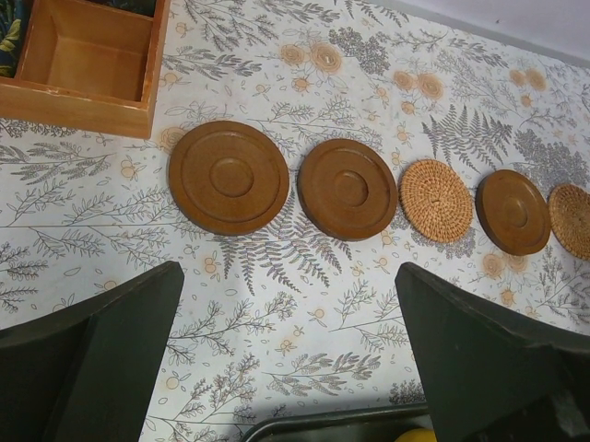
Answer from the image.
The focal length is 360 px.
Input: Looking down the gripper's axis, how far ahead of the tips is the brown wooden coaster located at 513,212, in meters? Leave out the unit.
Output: 0.210
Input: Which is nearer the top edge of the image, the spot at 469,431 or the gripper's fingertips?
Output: the gripper's fingertips
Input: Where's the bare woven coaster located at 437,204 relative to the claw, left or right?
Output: right
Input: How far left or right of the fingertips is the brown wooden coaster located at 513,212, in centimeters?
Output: 26.9 right
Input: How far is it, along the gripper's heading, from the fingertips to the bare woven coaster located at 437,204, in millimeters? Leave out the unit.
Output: 194
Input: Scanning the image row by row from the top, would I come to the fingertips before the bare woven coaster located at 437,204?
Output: no
